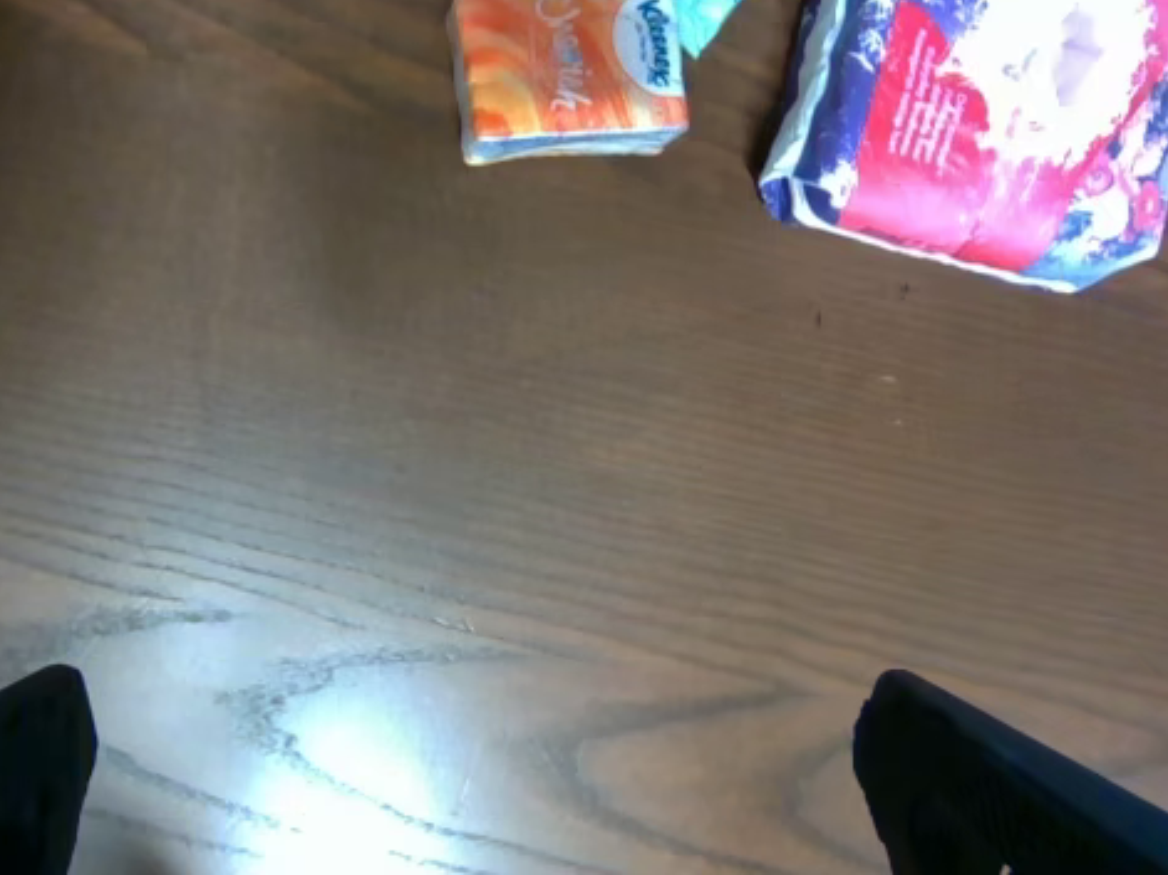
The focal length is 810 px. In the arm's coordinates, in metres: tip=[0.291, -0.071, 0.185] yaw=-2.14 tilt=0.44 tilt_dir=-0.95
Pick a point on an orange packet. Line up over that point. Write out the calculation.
Orange packet: pixel (566, 45)
Where the gripper would land: (373, 496)
Error right in the picture: about 0.057 m
Error up in the picture: about 0.145 m
Picture right, in the arm's axes = (cos(yaw), sin(yaw)) = (cos(-2.14), sin(-2.14)) = (-0.539, -0.842)
Picture up, in the arm's axes = (-sin(yaw), cos(yaw)) = (0.842, -0.539)
Move = error right * picture right + error up * picture up = 0.057 * (-0.539, -0.842) + 0.145 * (0.842, -0.539) = (0.091, -0.126) m
New position = tip + move = (0.291, -0.071) + (0.091, -0.126) = (0.382, -0.197) m
Length of the move = sqrt(0.091^2 + (-0.126)^2) = 0.155 m
Lined up before the move (within 0.02 m)? 0.155 >= 0.02, so no
